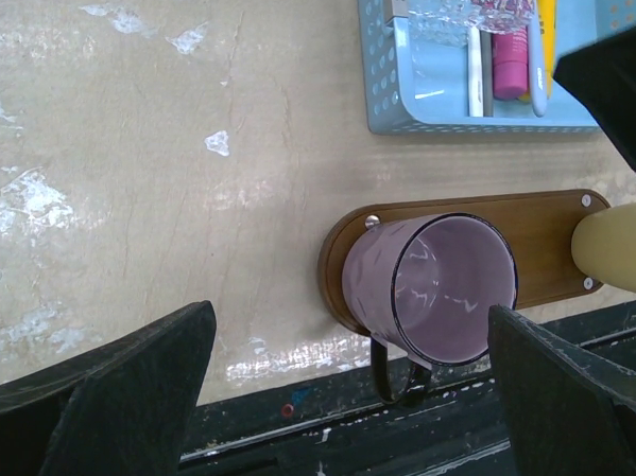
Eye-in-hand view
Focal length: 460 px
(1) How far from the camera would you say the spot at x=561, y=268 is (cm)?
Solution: 39.5 centimetres or so.
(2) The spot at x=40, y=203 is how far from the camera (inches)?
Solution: Looks like 11.6 inches.
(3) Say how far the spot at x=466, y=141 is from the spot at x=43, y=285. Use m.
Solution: Around 0.331 metres.
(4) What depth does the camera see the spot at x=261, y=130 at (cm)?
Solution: Roughly 33.5 centimetres.
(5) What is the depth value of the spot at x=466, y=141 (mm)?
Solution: 391 millimetres, roughly.
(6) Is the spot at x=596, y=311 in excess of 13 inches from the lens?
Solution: Yes.
